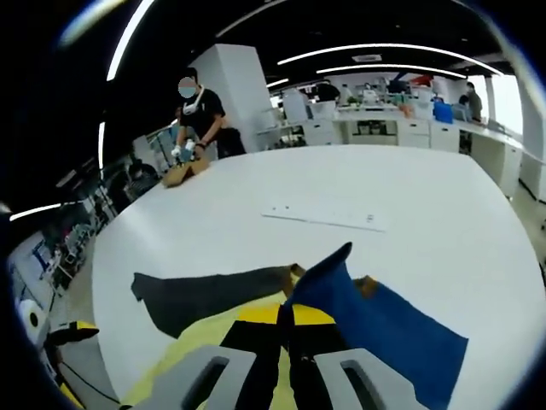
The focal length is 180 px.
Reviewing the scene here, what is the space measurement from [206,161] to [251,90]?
7.551 feet

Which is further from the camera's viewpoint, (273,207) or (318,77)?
(318,77)

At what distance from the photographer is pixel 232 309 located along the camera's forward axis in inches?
9.52

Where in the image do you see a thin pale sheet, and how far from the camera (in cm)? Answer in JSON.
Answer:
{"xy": [324, 218], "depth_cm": 37.3}

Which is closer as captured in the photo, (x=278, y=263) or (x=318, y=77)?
(x=278, y=263)

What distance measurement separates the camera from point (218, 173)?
0.913 m

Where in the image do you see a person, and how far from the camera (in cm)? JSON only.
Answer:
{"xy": [198, 115], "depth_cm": 115.0}

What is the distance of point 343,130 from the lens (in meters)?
2.293

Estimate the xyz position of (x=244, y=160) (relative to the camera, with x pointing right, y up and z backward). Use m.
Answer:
(-0.221, 0.342, -1.004)

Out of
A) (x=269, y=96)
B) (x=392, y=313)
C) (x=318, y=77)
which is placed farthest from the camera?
(x=318, y=77)

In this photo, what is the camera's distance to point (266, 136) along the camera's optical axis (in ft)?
8.955

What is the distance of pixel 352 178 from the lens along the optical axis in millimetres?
485

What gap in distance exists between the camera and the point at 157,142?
150.11 inches

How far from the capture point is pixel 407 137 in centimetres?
152.2

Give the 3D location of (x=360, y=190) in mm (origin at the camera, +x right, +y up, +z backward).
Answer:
(198, 73, -425)

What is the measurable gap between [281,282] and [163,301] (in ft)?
0.808

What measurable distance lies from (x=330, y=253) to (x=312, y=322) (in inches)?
8.64

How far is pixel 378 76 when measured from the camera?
3504 millimetres

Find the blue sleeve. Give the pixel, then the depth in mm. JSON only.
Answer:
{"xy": [375, 329], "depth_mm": 163}

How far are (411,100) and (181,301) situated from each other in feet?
8.017

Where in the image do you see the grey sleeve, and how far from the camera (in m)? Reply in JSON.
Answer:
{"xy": [213, 295], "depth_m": 0.275}
